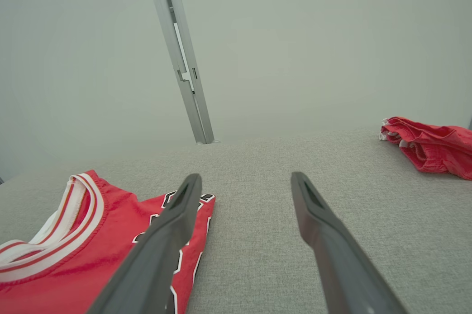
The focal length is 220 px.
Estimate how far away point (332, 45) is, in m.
0.680
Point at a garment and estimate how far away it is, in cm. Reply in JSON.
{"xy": [61, 252], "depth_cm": 22.3}
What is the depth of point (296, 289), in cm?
19.4
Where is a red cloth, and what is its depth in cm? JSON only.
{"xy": [450, 148], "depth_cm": 26.6}
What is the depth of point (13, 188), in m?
0.478
